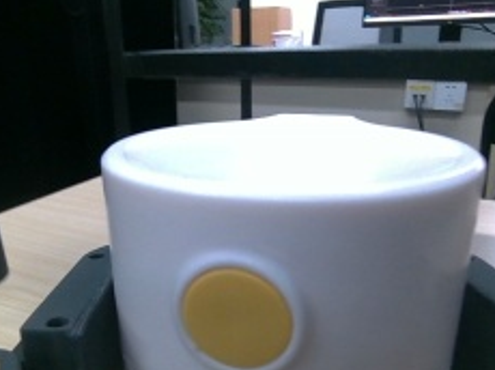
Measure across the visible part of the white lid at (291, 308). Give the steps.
True size ≈ 5.4 cm
Edges: (117, 308), (459, 308)
Apparent size = 459 - 117 = 342 px
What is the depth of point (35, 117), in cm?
150.3
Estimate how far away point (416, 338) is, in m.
0.067
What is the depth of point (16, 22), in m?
1.405
